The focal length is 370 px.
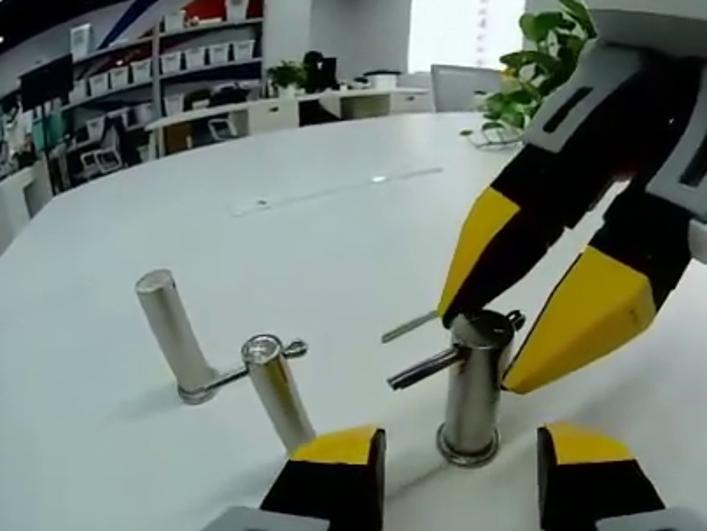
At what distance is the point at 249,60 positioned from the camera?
4565 millimetres

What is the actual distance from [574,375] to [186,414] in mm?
200

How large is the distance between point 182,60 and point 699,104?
5509 millimetres

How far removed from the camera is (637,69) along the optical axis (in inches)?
3.43

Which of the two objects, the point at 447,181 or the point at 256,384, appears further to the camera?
the point at 447,181

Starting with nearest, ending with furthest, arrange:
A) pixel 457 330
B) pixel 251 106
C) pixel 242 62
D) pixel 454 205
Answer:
pixel 457 330
pixel 454 205
pixel 251 106
pixel 242 62

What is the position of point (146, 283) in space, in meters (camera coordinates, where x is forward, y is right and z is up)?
(0.149, -0.095, -0.007)

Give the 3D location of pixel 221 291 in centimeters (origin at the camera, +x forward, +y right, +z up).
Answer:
(26.3, -9.9, -1.9)

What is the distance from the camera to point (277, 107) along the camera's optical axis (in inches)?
108.60

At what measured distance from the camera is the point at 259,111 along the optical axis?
272.1cm

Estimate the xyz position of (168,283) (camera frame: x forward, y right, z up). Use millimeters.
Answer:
(151, -84, -7)

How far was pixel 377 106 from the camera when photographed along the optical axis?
3499 mm

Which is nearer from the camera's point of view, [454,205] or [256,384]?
[256,384]

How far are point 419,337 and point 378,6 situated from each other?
5.644 meters

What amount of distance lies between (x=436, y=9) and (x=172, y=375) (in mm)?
4529

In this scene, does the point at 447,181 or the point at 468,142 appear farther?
the point at 468,142

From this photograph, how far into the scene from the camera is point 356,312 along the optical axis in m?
0.228

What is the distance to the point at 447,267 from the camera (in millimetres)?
265

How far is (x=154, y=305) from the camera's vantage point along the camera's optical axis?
147mm

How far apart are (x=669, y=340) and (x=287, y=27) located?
584.3cm

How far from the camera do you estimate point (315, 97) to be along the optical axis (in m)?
3.138

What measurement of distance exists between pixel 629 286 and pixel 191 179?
639 millimetres

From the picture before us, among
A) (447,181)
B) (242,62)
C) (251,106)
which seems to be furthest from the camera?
(242,62)
